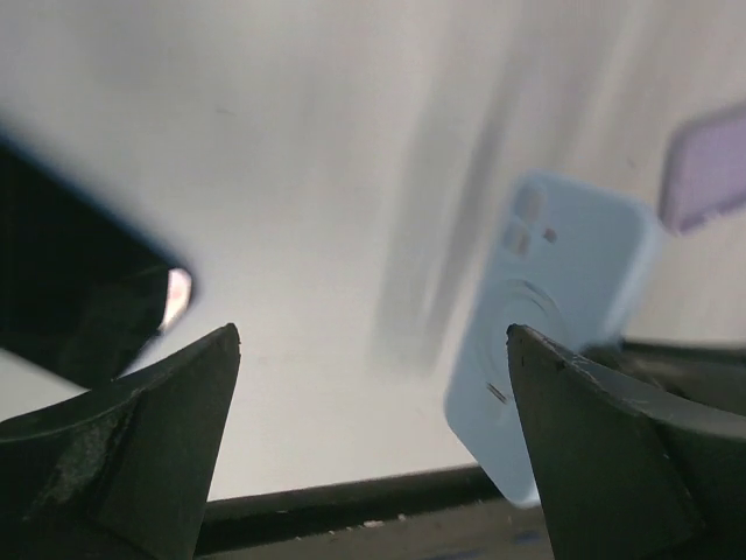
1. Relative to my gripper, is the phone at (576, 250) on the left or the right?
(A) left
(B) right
B
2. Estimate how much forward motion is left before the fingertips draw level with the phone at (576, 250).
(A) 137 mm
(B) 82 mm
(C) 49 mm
C
